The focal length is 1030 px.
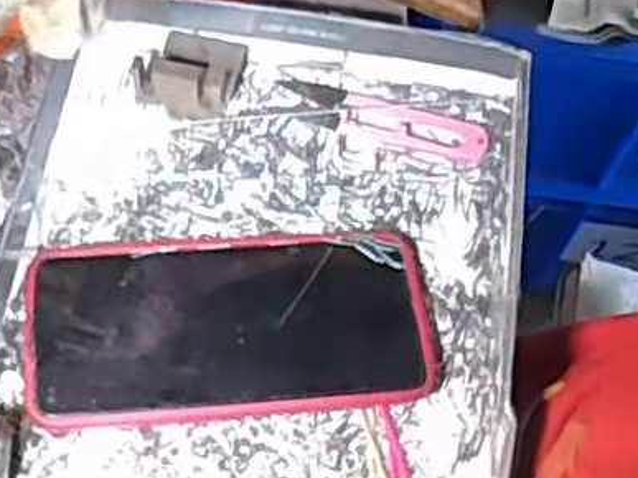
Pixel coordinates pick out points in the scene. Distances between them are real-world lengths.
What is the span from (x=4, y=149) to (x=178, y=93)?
0.288 feet

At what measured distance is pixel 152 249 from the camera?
42.9 centimetres

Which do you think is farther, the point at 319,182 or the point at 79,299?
the point at 319,182

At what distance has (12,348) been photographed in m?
0.415

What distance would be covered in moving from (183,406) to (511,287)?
0.153 meters

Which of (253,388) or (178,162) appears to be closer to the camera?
(253,388)

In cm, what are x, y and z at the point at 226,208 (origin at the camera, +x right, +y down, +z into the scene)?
(-4.1, -1.4, 45.6)

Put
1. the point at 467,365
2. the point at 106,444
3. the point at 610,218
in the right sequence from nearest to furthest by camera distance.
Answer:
the point at 106,444, the point at 467,365, the point at 610,218

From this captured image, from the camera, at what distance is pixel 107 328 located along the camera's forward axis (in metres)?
0.410

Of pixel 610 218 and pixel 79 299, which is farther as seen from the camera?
pixel 610 218

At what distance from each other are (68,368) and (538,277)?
831 millimetres

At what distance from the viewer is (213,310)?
41.9 cm

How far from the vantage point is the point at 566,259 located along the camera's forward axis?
1.133m

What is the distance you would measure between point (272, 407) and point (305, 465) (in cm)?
2.9

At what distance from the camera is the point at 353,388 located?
40.7 cm

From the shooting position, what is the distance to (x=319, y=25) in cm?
47.6

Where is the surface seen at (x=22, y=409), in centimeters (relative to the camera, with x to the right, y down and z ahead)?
(-11.4, 6.6, 39.7)

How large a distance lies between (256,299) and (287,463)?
0.068 metres

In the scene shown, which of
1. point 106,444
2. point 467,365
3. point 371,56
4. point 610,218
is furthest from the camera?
point 610,218

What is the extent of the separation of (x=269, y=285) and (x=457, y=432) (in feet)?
0.325

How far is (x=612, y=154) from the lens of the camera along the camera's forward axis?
91.4 cm

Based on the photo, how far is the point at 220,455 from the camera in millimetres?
407

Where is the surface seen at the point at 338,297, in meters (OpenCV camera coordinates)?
(0.008, 0.024, 0.428)
